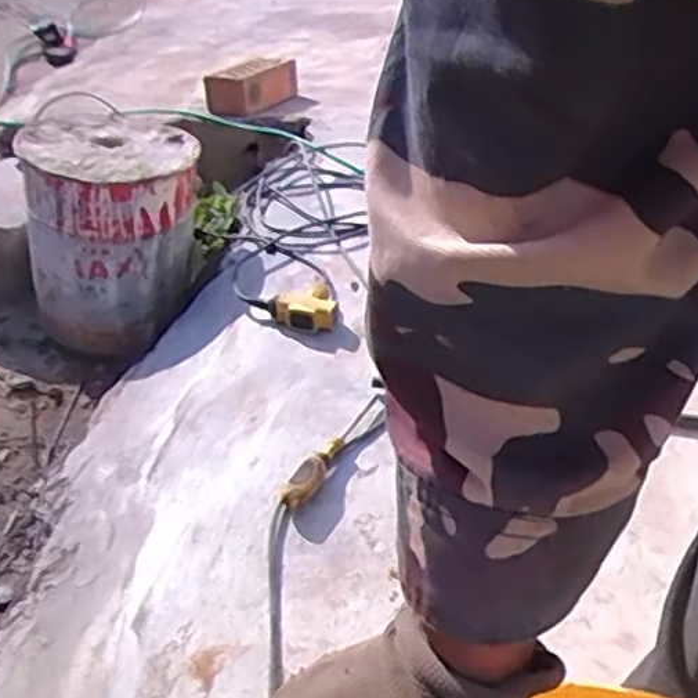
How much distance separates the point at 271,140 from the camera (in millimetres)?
1782

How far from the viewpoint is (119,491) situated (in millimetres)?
956

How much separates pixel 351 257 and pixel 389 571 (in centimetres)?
64.1

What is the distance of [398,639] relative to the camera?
32.5 cm

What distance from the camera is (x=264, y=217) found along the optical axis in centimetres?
146.8

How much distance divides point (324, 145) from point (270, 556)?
1.038 metres

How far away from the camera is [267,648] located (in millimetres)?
769

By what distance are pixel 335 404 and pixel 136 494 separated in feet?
0.881

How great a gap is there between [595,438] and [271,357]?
0.882 metres

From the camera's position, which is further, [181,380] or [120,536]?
[181,380]

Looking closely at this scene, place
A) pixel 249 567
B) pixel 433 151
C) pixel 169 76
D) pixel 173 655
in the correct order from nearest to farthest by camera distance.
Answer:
pixel 433 151 → pixel 173 655 → pixel 249 567 → pixel 169 76

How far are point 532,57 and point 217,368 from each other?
3.159 ft

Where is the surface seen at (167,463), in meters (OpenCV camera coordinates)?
(-0.215, 0.136, 0.976)

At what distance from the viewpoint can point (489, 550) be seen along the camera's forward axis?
0.920 ft

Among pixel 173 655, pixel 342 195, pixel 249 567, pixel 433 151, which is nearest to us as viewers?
pixel 433 151

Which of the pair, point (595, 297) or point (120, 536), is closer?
point (595, 297)

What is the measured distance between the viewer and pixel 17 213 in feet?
4.813

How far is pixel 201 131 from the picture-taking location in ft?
6.237

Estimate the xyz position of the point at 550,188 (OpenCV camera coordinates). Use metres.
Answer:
(0.059, -0.047, 0.241)

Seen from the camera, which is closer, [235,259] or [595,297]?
[595,297]

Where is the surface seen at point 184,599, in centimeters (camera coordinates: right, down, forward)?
(-16.1, 24.5, 80.5)

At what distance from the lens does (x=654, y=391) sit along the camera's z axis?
0.282 metres

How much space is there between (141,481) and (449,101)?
79.9 centimetres
